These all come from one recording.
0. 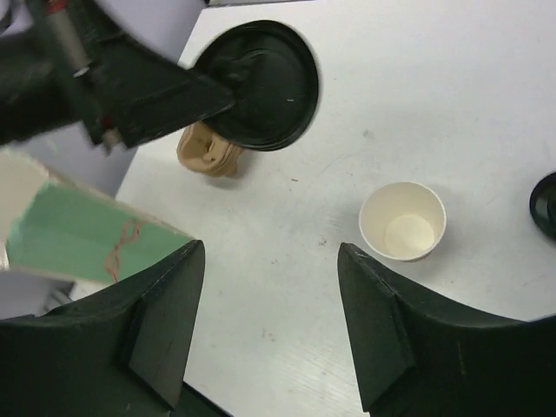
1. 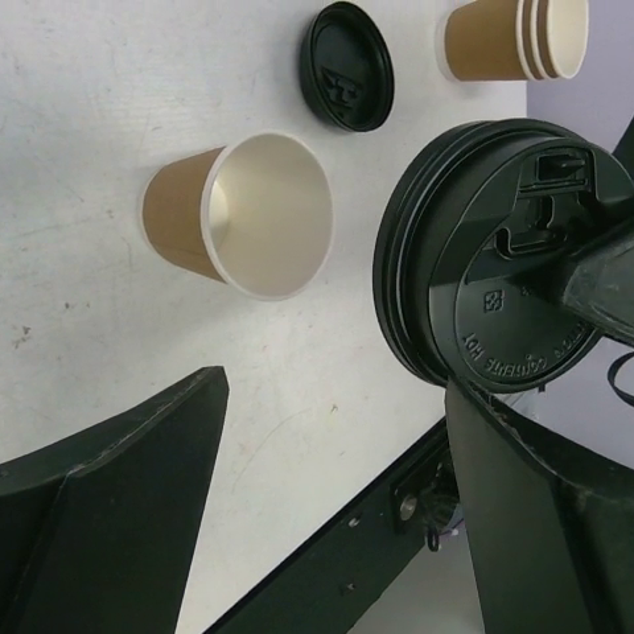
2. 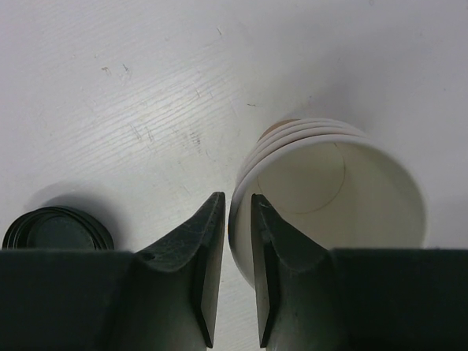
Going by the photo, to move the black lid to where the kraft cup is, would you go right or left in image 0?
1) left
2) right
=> 1
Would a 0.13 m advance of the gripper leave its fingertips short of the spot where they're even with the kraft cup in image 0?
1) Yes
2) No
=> 1
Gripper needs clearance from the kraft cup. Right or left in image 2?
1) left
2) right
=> 1
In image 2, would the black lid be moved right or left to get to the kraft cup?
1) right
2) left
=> 1
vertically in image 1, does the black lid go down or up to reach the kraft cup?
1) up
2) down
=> 2
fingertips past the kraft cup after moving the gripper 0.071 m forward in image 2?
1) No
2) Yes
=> 2
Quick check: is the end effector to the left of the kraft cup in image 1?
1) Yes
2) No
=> 2
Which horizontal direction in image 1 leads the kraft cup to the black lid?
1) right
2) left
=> 1
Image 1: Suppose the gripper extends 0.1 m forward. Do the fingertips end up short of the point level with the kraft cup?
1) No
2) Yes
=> 2
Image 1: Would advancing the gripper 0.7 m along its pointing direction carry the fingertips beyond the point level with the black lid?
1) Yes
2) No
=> 1
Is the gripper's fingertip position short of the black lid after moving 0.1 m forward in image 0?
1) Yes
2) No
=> 1
